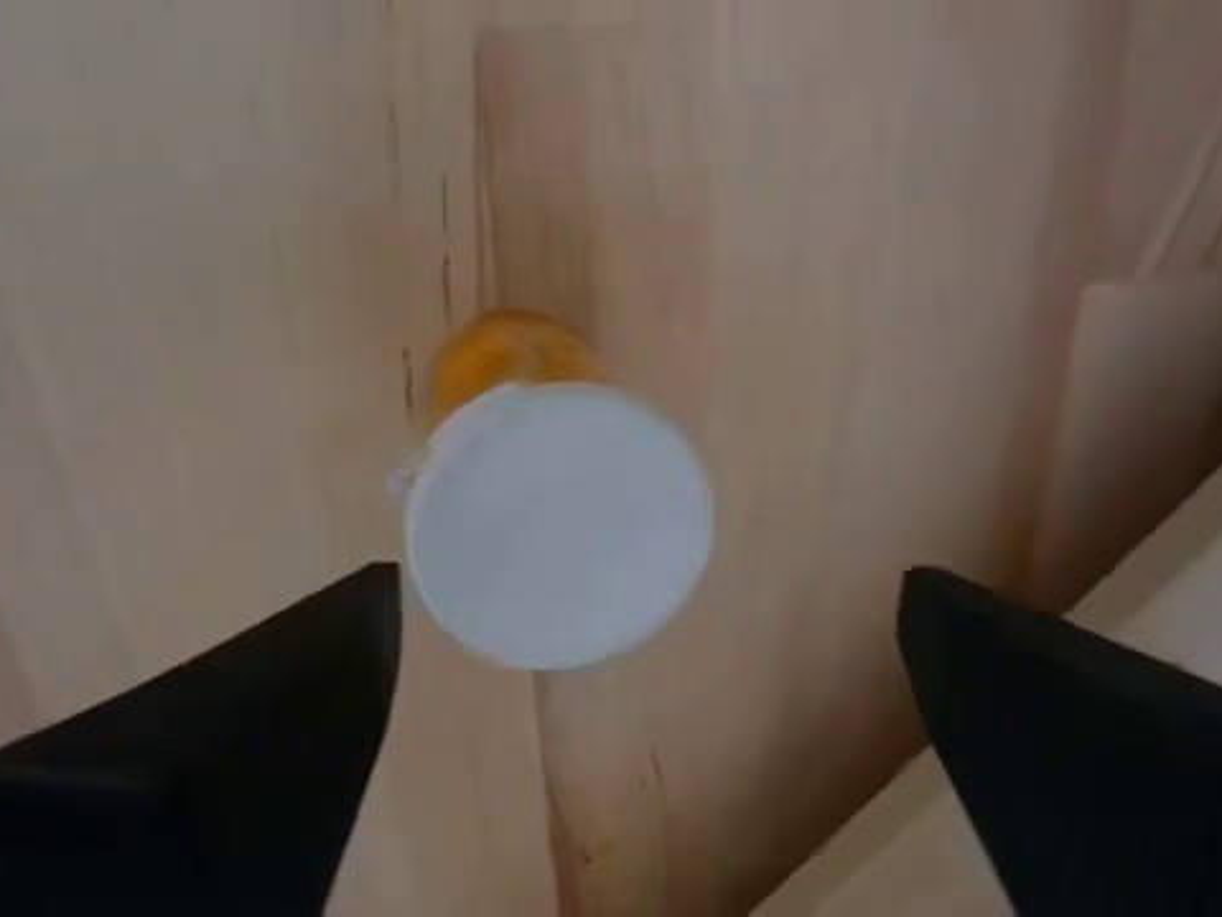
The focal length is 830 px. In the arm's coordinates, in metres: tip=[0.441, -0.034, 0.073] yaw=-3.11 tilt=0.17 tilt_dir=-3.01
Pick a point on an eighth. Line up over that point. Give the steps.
Eighth: pixel (556, 520)
Where the gripper would land: (648, 572)
Gap right in the image: about -0.013 m
Gap up in the image: about 0.009 m
Image right, in the arm's axes = (cos(yaw), sin(yaw)) = (cos(-3.11), sin(-3.11)) = (-1.000, -0.032)
Image up, in the arm's axes = (-sin(yaw), cos(yaw)) = (0.032, -1.000)
Move = gap right * image right + gap up * image up = -0.013 * (-1.000, -0.032) + 0.009 * (0.032, -1.000) = (0.013, -0.009) m
Goal = tip + move = (0.441, -0.034) + (0.013, -0.009) = (0.454, -0.043) m
Length of the move = sqrt(0.013^2 + (-0.009)^2) = 0.016 m
Lined up already (within 0.02 m)? 0.016 < 0.02, so yes
